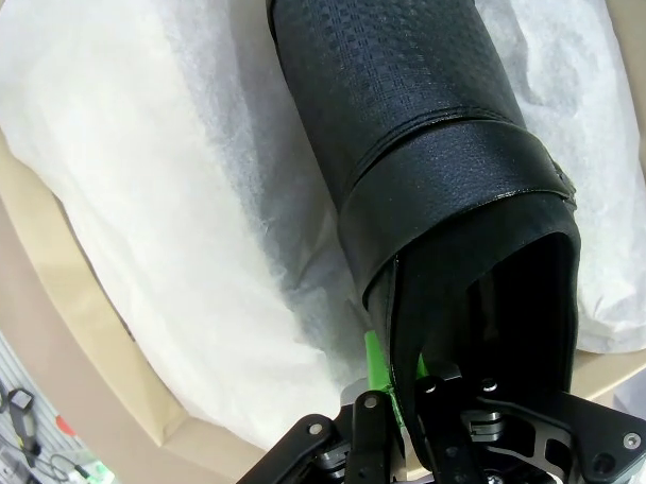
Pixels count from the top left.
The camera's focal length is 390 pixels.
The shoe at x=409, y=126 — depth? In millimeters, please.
Approx. 93 millimeters
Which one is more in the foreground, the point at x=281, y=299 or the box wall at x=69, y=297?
The point at x=281, y=299
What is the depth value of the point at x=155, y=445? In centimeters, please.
Approx. 34.7 centimeters
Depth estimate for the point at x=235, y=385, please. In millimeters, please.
Approx. 203 millimeters
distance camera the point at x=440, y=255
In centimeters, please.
Approx. 8.4 centimeters
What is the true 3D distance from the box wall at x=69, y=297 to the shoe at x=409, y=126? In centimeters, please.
Approx. 28.0 centimeters
